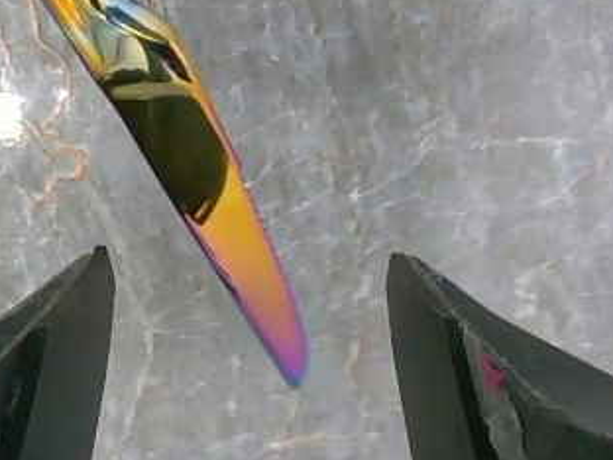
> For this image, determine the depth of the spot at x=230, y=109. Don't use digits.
three hundred one millimetres
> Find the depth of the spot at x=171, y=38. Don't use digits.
one hundred twenty millimetres
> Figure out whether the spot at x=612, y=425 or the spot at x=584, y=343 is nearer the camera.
the spot at x=612, y=425
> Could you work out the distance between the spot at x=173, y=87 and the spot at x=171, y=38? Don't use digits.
eight millimetres
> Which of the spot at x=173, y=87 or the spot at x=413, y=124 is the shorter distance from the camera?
the spot at x=173, y=87
